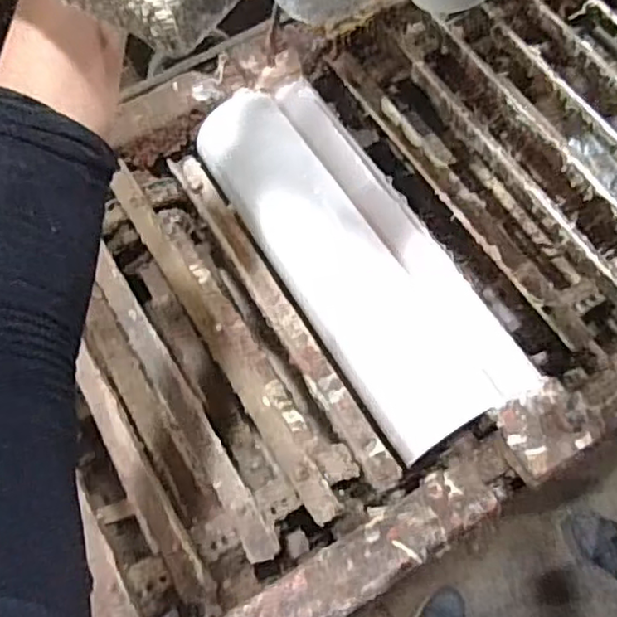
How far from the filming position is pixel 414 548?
22.47 inches

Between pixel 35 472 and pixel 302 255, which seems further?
pixel 302 255

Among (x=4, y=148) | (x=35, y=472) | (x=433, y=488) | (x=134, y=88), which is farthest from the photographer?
(x=134, y=88)

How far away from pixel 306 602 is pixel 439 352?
0.894 ft

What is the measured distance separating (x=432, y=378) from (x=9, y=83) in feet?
1.554

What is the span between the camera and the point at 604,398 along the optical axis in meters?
0.612

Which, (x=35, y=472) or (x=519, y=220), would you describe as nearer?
(x=35, y=472)

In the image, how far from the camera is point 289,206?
0.712 meters

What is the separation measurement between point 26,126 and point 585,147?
67.3 centimetres

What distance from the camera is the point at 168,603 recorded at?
61.2 centimetres

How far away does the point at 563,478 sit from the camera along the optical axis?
57.67 inches

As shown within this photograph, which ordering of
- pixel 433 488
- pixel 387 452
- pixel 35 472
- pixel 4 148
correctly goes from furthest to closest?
pixel 387 452 → pixel 433 488 → pixel 4 148 → pixel 35 472

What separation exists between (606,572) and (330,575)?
1115 mm

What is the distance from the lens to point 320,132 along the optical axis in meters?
0.783

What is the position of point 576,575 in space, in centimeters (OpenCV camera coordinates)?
(58.3, 58.0, 143.1)

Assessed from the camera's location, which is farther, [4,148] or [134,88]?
[134,88]

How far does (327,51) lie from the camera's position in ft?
2.723

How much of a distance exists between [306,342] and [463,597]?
95.6cm

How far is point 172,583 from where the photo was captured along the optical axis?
596 millimetres

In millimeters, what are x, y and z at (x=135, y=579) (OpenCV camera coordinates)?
(-156, 245, 595)

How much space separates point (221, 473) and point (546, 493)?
3.524 feet

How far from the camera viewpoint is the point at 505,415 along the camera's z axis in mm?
615

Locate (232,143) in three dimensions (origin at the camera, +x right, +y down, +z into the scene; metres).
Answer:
(-0.089, -0.193, 0.768)
